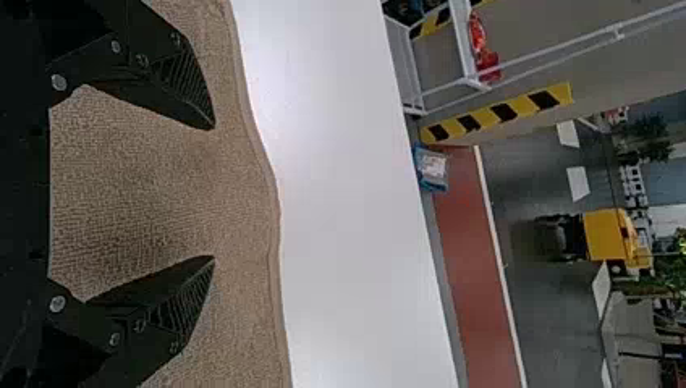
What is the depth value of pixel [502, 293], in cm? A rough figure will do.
271
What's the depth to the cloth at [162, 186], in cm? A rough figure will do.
20
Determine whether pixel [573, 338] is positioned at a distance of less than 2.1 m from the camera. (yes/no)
no
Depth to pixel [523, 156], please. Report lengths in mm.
3845
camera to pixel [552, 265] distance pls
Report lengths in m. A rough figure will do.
3.92
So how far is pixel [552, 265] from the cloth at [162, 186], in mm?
4538
